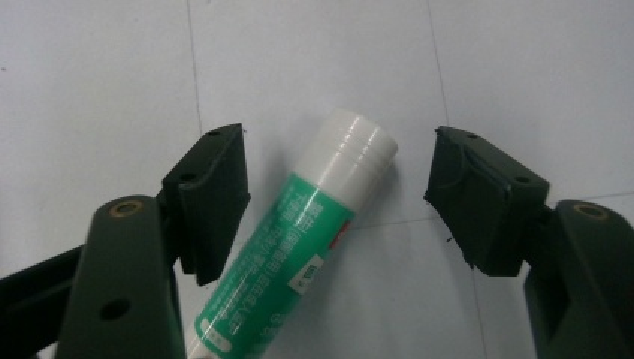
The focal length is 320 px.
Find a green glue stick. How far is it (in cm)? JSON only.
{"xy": [346, 159], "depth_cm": 9.8}
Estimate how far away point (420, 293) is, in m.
0.12
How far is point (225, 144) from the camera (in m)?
0.09
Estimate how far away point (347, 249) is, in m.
0.12
